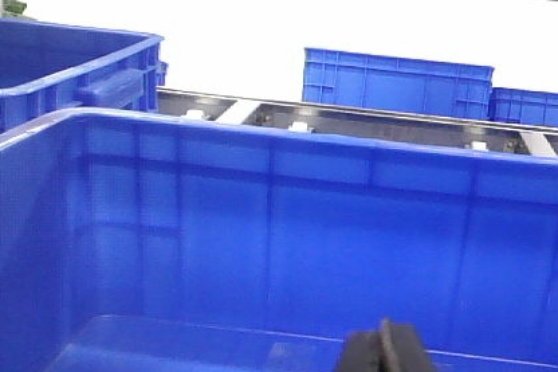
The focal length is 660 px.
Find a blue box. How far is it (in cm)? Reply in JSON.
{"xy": [338, 78], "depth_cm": 150.4}
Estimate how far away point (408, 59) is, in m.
1.496
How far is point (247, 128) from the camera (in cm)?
45.3
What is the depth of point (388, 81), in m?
1.501
